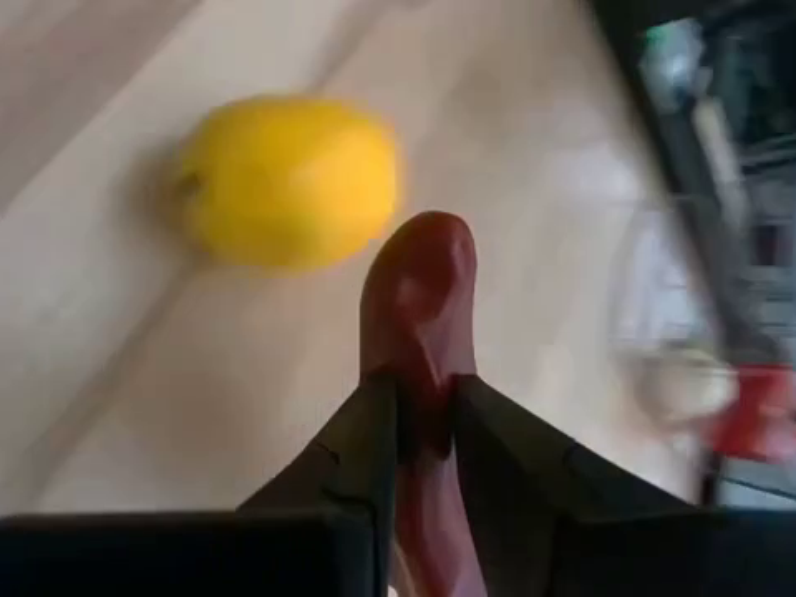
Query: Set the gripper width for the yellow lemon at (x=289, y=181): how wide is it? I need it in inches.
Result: 2.3 inches.
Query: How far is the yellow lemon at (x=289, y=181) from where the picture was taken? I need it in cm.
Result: 12.9 centimeters.
